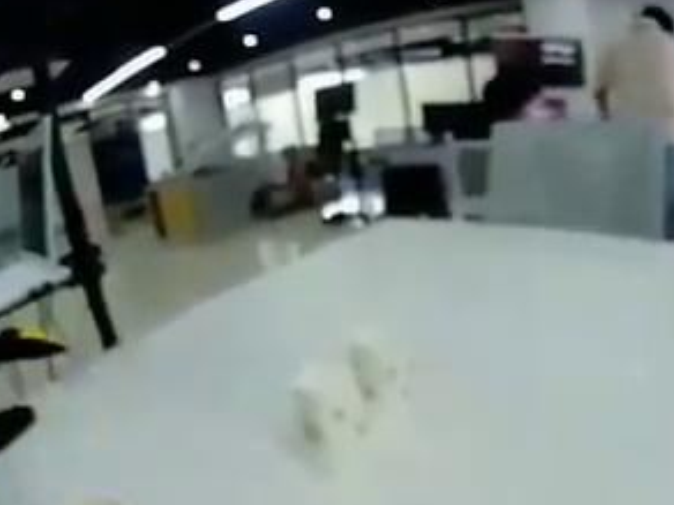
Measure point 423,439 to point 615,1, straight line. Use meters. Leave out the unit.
5.346

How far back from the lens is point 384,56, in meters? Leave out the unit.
6.040

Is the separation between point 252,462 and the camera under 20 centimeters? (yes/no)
no

